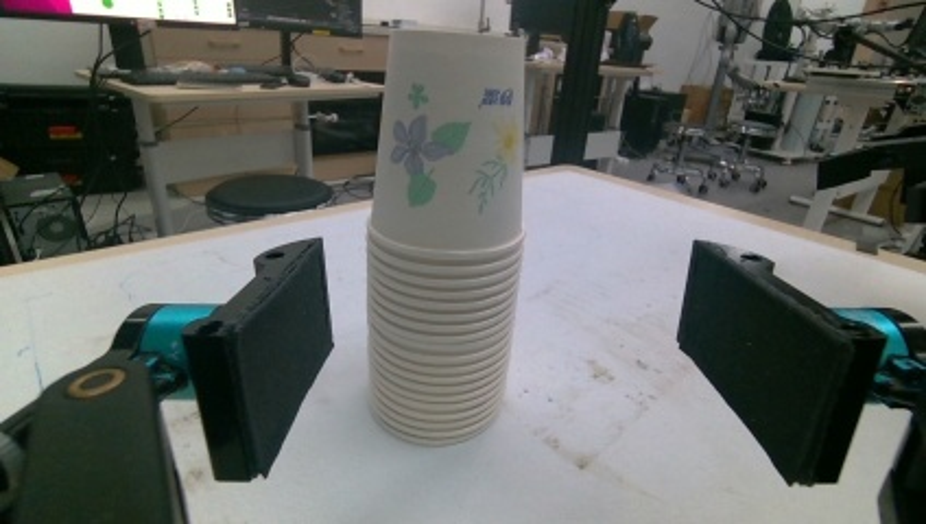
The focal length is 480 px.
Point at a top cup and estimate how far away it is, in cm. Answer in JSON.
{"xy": [450, 132], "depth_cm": 17.3}
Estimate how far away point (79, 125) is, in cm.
215.8
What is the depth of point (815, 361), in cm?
6.8
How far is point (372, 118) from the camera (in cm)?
286.8
